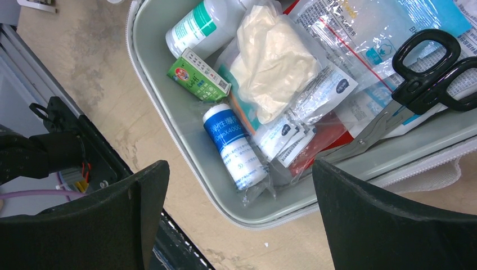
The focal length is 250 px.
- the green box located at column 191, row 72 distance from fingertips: 12 cm
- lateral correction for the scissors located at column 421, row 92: Right
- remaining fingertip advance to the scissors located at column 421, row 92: 5 cm
